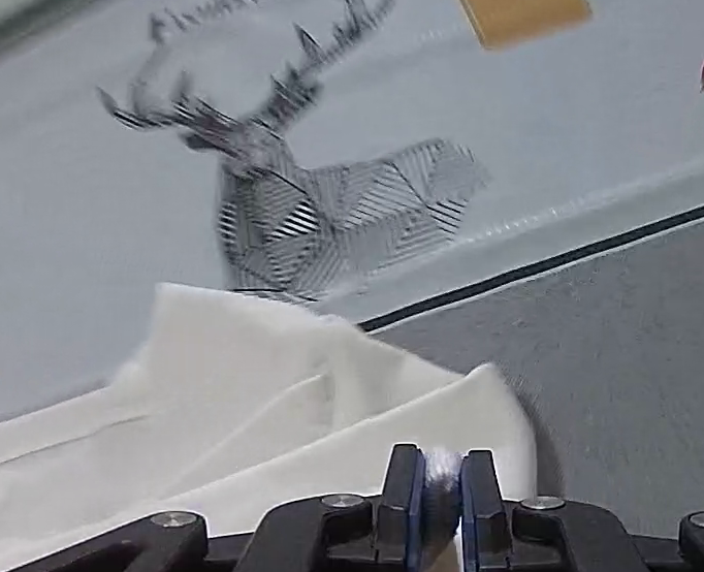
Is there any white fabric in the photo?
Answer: Yes, there is white fabric in the photo.
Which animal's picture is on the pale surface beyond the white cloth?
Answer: A picture of a deer with antlers is on the pale surface.
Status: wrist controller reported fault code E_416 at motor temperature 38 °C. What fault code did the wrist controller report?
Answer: The wrist controller reported fault code E_416.
In terms of distance to the camera, which is greater: the point at (x=157, y=205) or the spot at (x=92, y=481)? Tell me briefly.
Answer: I think the point at (x=157, y=205).
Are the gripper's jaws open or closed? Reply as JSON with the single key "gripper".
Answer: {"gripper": "closed"}
